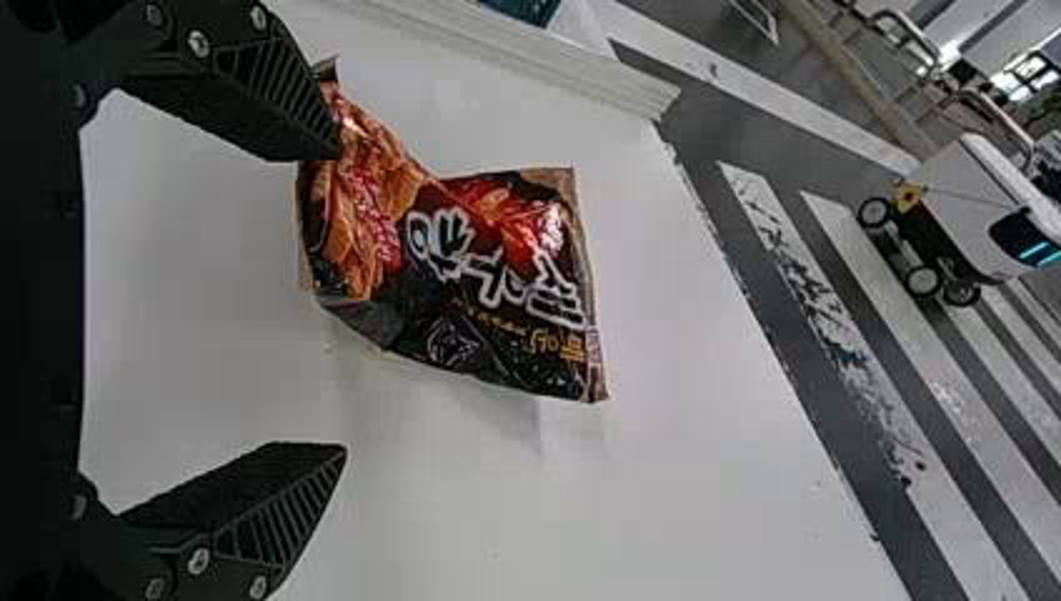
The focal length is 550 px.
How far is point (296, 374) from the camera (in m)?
0.26
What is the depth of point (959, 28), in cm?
996.2
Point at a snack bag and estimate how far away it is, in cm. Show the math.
Location: (446, 256)
Edges: (299, 180), (595, 311)
Size in pixels = sqrt((595 - 299)^2 + (311 - 180)^2) = 324 px
Actual size ≈ 16.6 cm
Depth = focal length * actual size / size in pixels = 550 * 16.6 / 324 = 28.2 cm
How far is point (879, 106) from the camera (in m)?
5.88
